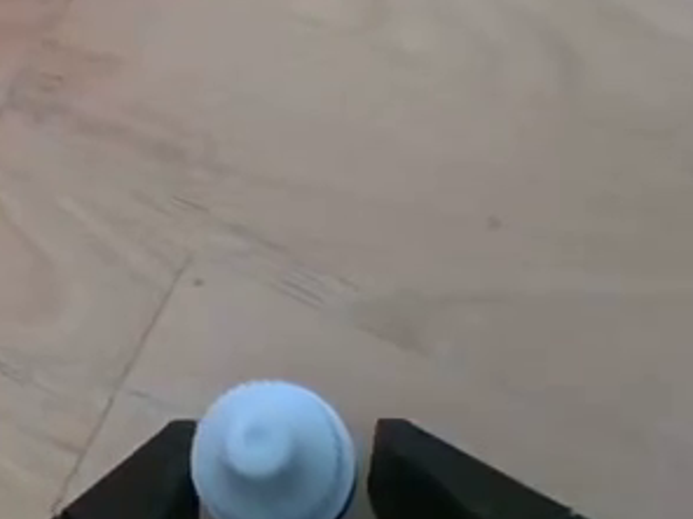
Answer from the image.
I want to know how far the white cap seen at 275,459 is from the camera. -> 0.091m
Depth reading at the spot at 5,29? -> 0.130m
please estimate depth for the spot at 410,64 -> 0.129m
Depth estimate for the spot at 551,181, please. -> 0.122m
